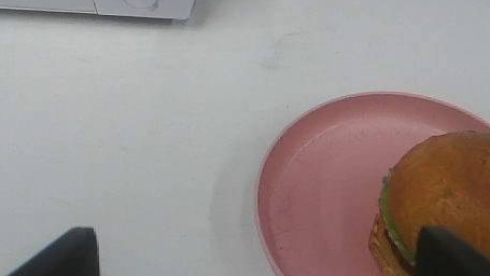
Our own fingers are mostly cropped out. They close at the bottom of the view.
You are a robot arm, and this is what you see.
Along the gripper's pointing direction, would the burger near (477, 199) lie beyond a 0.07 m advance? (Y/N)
Y
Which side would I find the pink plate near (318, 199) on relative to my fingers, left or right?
right
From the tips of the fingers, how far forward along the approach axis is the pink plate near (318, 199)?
about 0.257 m
